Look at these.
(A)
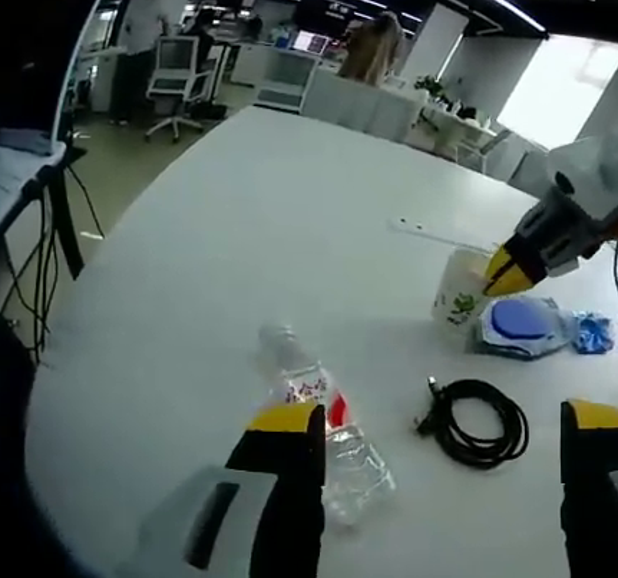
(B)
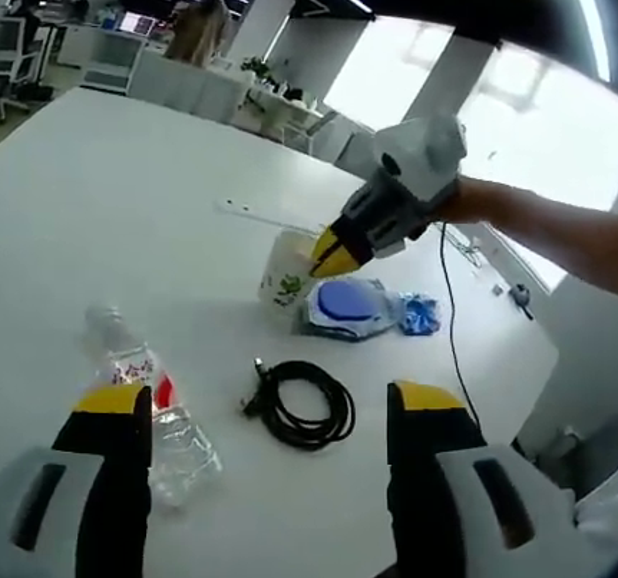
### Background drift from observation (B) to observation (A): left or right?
Right.

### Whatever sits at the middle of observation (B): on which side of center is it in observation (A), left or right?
Right.

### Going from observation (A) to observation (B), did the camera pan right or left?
Right.

